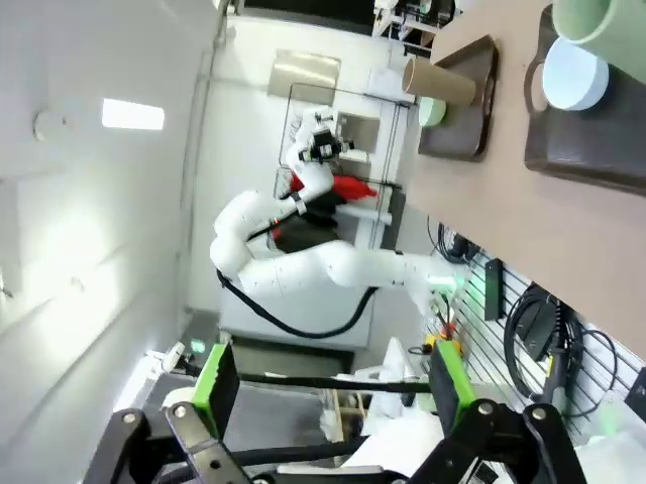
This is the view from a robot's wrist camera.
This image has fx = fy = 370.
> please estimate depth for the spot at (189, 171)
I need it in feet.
about 13.0 feet
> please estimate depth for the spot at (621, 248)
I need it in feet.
about 1.1 feet
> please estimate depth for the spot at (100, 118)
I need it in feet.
about 6.7 feet
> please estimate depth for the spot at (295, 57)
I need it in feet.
about 12.9 feet
